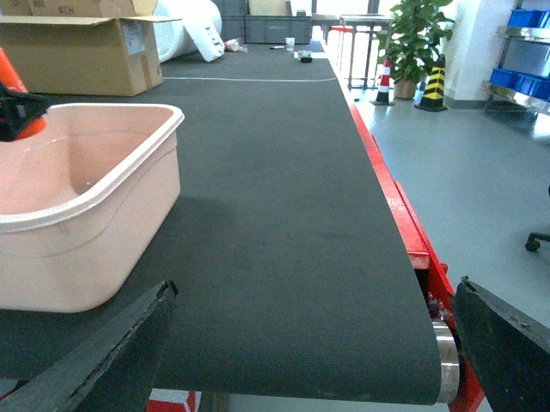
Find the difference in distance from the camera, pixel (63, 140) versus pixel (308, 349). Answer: 19.8 cm
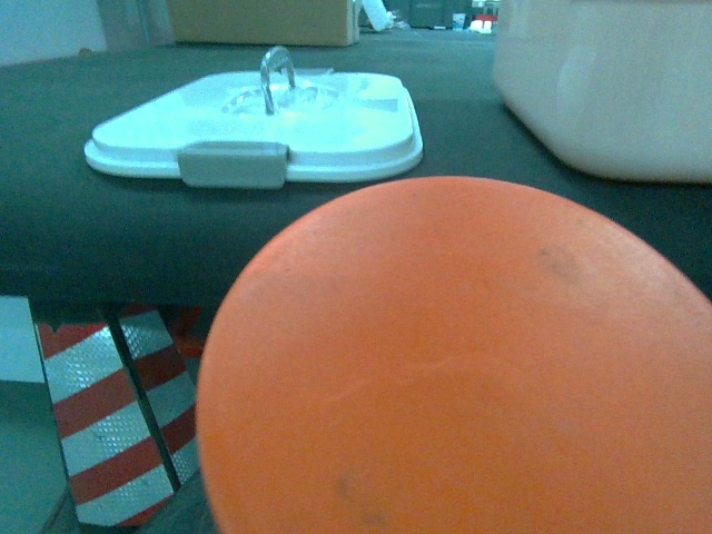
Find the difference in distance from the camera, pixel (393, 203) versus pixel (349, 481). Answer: 3.1 cm
